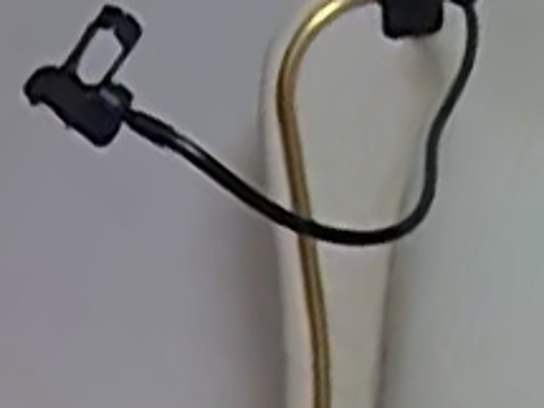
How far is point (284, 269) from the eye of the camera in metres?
1.21

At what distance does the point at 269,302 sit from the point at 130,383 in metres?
0.28

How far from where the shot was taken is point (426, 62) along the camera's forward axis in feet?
3.70

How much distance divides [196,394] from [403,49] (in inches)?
16.72

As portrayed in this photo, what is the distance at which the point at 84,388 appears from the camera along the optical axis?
151.9cm

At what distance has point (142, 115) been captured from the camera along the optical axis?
808mm

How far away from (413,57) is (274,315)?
0.827 ft

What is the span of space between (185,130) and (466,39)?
33.9 cm

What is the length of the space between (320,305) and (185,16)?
20.77 inches

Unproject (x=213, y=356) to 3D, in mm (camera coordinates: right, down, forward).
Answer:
(-53, 139, 1352)

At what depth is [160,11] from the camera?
2.323 feet

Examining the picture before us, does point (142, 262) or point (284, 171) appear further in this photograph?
point (142, 262)

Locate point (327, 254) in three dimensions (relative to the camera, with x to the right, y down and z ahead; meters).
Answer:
(0.043, 0.039, 1.141)

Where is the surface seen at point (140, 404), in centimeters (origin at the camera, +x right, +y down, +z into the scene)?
(-13.1, 20.0, 146.7)

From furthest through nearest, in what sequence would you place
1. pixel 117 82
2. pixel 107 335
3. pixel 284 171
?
pixel 107 335, pixel 284 171, pixel 117 82

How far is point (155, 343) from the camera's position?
4.675ft

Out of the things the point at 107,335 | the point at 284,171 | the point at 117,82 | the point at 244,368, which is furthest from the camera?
the point at 107,335

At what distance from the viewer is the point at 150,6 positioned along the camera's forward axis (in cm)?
71.7

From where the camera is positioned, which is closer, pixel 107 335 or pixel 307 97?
pixel 307 97

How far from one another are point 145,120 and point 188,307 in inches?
22.38

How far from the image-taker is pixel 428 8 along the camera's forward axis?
1.11 meters

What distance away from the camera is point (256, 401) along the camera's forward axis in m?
1.32

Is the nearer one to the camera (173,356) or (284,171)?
(284,171)
